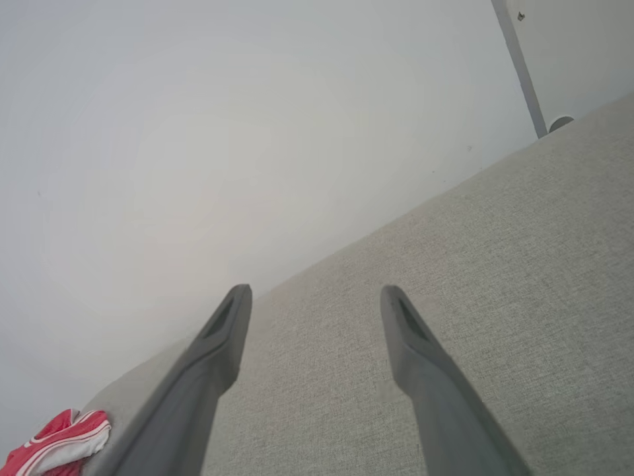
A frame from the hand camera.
(1) Depth estimate for the spot at pixel (x=283, y=137), please.
Solution: Depth: 20.1 inches.
(2) Estimate the distance between the camera and the spot at pixel (x=34, y=306).
Solution: That's 27.0 inches.
(3) The spot at pixel (x=317, y=246) further away than the spot at pixel (x=292, y=129)?
Solution: yep
(4) Can you tell how far the spot at pixel (x=503, y=53) is from the camera?
Solution: Somewhere near 17.7 inches.
(5) Report the depth value at the spot at pixel (x=18, y=16).
Solution: The depth is 16.9 inches.
(6) depth of the spot at pixel (x=69, y=171)
Solution: Somewhere near 21.3 inches.
